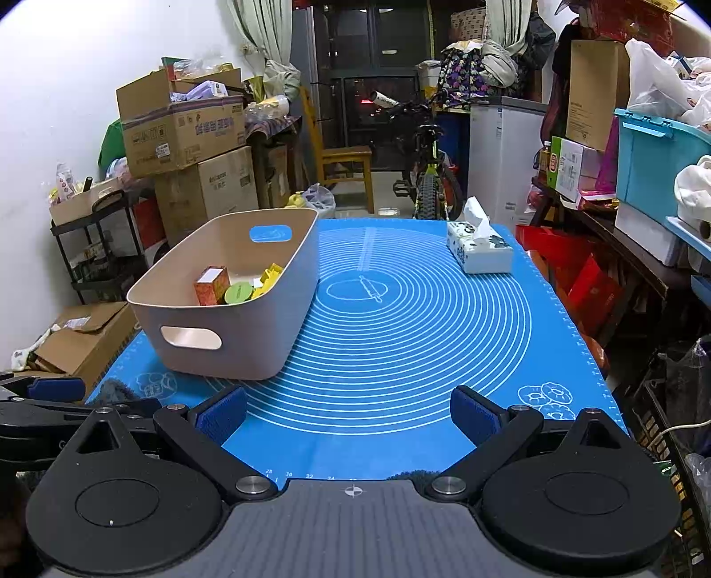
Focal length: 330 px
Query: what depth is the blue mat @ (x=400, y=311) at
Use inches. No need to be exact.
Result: Maybe 19 in.
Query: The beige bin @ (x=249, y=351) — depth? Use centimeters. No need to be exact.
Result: Its depth is about 34 cm.
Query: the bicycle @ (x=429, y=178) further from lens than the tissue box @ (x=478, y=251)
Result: yep
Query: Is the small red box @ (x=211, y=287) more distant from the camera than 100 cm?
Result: nope
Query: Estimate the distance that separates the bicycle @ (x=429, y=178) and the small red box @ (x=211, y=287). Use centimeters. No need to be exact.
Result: ~88 cm
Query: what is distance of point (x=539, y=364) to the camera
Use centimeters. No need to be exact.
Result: Roughly 37 cm.
